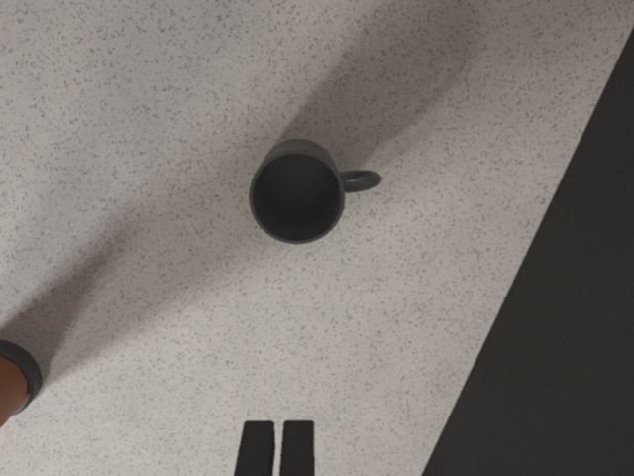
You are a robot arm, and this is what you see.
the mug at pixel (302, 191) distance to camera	48.8 centimeters
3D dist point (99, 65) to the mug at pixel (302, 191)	22.5 centimeters
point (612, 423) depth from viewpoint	170.0 centimeters
